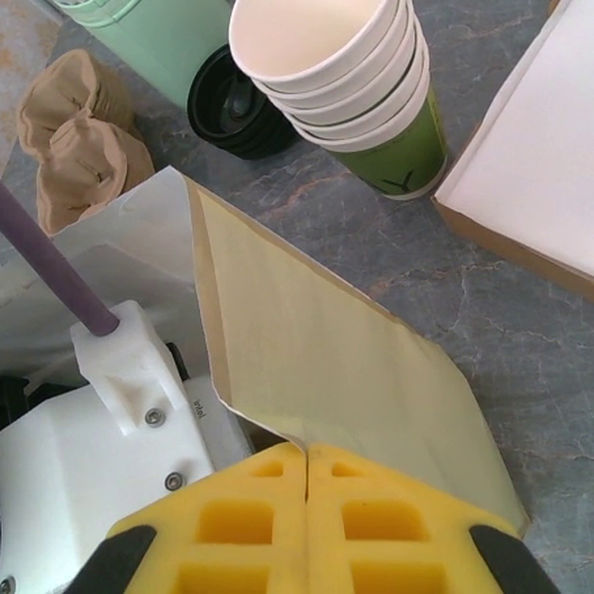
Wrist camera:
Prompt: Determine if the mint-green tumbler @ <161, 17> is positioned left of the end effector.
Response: yep

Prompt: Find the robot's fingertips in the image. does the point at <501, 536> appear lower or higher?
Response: lower

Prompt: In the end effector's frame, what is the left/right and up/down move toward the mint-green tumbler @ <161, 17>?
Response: left 4.6 in / up 3.2 in

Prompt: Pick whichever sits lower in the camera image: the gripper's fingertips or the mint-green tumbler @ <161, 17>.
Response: the gripper's fingertips

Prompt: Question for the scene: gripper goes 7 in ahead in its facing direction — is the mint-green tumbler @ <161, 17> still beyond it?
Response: yep

